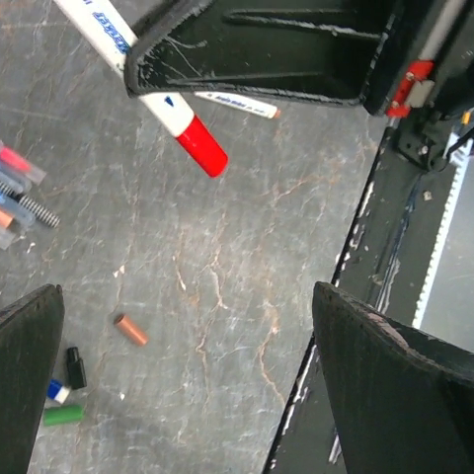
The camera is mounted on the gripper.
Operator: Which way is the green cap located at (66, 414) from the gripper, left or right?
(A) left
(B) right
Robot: A
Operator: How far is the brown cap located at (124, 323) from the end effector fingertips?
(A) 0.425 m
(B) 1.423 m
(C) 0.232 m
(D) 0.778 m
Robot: C
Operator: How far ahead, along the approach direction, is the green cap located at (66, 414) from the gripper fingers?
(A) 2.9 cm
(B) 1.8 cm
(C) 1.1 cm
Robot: A
